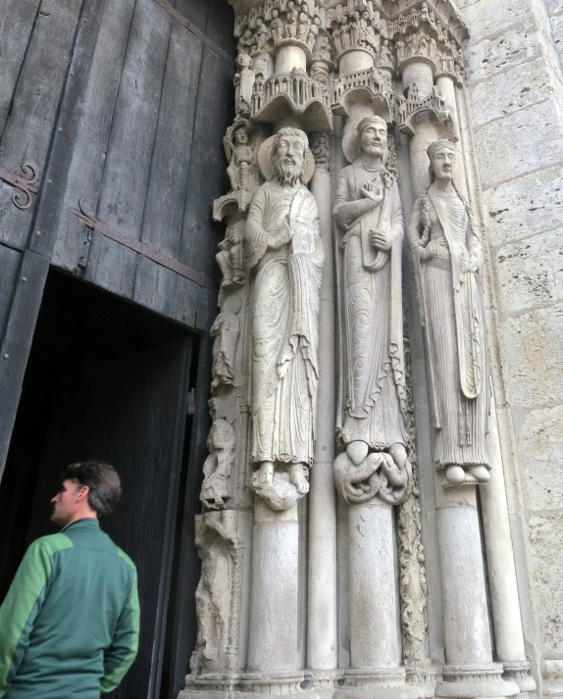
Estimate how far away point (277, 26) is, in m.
3.64
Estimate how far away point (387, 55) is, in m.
3.80
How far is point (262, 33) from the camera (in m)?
3.73
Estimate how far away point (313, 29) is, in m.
3.68
